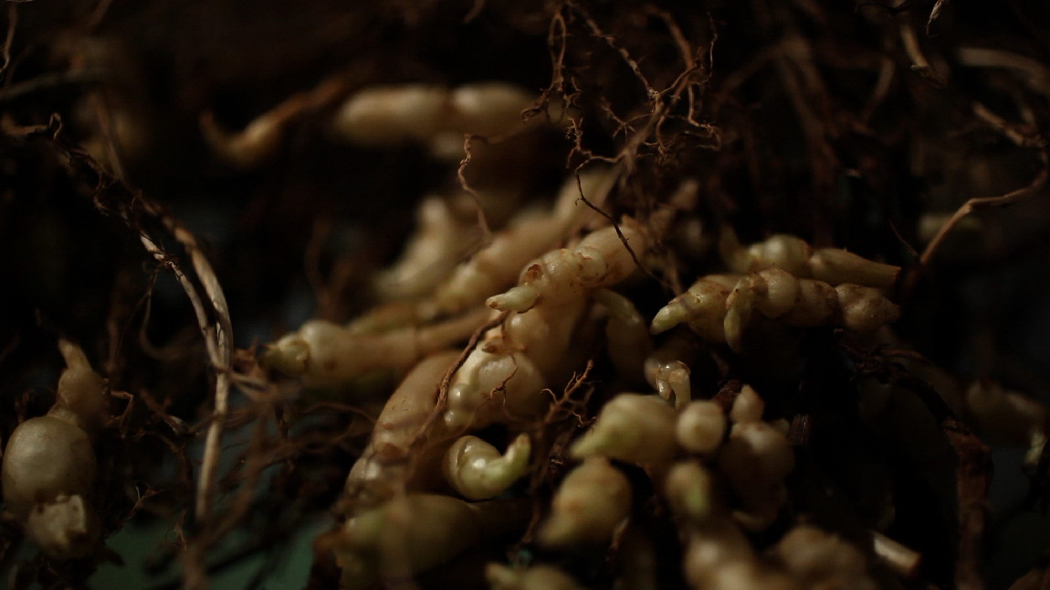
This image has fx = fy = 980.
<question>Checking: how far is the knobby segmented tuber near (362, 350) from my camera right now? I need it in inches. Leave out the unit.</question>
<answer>8.1</answer>
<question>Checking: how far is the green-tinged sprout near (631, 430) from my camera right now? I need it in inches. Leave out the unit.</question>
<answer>6.3</answer>
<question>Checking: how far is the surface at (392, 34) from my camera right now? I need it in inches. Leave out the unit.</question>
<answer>10.7</answer>
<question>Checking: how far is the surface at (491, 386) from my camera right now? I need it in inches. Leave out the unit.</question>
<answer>7.2</answer>
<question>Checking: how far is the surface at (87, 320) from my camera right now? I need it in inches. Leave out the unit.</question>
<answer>9.2</answer>
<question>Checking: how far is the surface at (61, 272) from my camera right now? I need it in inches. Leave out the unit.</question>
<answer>9.2</answer>
